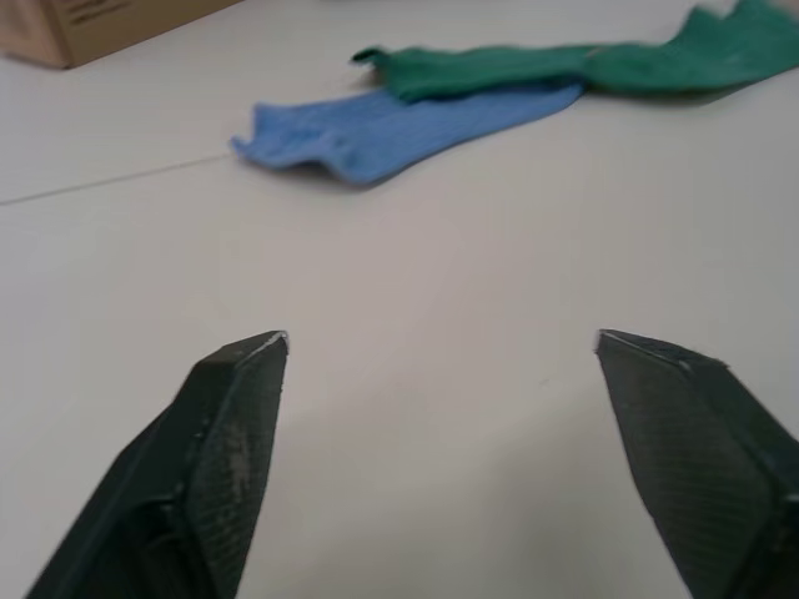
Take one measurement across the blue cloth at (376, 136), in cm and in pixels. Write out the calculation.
Real span ≈ 17.8 cm
Endpoints: (237, 152), (534, 120)
Apparent span = sqrt((534 - 237)^2 + (152 - 120)^2) = 299 px
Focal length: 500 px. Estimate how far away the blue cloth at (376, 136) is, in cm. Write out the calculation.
Distance = focal length * real span / apparent span = 500 * 17.8 / 299 = 29.8 cm
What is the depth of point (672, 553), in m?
0.07
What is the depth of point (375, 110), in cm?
30.5
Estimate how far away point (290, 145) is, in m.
0.27
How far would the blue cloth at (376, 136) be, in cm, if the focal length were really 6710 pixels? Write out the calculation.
Distance = focal length * real span / apparent span = 6710 * 17.8 / 299 = 399.5 cm
